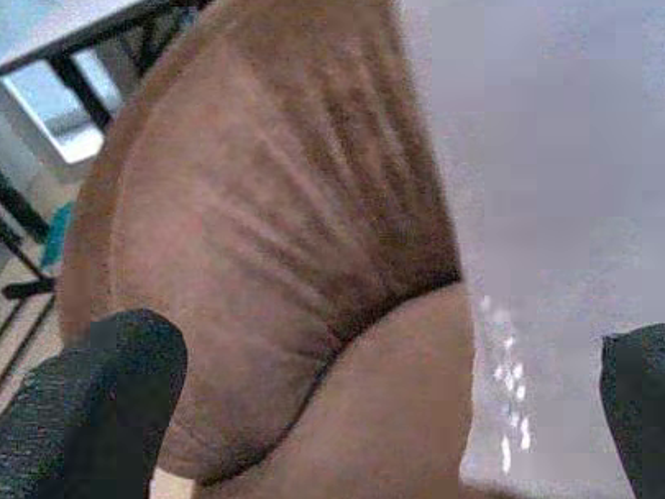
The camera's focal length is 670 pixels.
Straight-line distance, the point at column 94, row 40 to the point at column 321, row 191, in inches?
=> About 17.2 in.
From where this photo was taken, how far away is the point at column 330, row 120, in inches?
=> It's about 26.9 in away.
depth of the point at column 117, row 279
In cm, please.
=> 60.2 cm or so.
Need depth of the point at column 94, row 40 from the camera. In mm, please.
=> 915 mm.
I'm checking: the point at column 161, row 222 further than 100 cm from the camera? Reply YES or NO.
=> NO
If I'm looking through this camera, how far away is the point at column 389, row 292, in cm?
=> The point at column 389, row 292 sits about 76.5 cm away.
